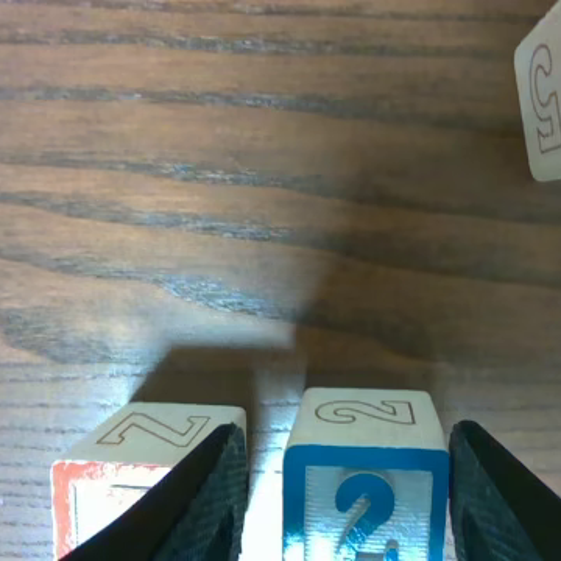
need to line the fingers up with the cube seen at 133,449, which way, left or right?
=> Left.
